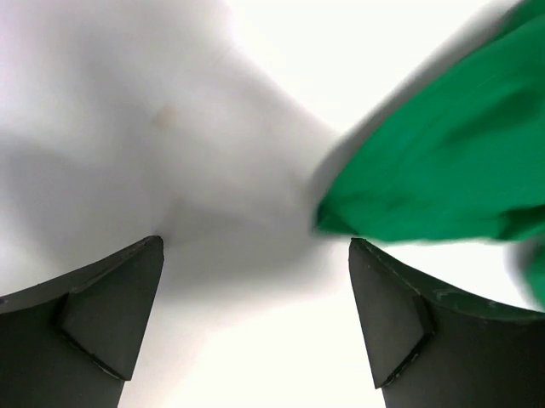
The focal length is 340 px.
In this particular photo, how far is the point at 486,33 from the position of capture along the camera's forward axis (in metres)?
0.116

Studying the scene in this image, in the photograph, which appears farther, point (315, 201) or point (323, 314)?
point (323, 314)

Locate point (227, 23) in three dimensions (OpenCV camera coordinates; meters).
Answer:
(-0.012, -0.058, 0.104)

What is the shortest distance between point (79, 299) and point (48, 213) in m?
0.066

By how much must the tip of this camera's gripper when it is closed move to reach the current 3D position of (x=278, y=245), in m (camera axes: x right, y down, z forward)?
(0.012, 0.002, 0.012)

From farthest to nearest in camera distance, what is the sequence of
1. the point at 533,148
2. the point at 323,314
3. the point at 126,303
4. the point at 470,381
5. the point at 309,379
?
the point at 309,379, the point at 323,314, the point at 533,148, the point at 126,303, the point at 470,381

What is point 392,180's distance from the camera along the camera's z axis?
0.465ft

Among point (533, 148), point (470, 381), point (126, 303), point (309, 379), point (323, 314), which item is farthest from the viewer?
point (309, 379)

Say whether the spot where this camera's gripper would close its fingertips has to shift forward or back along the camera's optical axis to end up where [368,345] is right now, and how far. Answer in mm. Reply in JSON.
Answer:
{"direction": "back", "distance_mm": 29}

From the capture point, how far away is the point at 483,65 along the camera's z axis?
0.387ft

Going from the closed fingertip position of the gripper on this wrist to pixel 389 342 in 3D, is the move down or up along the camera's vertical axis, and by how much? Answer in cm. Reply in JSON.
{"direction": "down", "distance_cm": 2.4}

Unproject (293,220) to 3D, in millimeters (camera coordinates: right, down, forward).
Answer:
(13, 6, 154)

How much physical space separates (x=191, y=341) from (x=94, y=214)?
3.91 inches

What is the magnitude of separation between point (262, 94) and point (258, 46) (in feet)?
0.052

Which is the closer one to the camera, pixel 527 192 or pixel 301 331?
pixel 527 192

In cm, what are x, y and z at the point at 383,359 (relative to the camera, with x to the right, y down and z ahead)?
(3.7, 4.8, 10.5)

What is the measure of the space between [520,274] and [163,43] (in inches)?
9.17

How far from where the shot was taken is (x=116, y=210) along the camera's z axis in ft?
0.451

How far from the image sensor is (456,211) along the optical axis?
15.6cm

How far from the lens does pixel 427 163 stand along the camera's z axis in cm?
14.0

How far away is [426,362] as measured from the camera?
3.01 inches

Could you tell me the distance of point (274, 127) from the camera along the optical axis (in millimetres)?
126

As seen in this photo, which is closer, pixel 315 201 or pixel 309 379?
pixel 315 201

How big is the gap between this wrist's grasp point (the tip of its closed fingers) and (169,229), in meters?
0.038

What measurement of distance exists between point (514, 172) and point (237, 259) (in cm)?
13.2

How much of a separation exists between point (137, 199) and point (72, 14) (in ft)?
0.217

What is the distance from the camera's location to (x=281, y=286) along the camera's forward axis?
178 millimetres
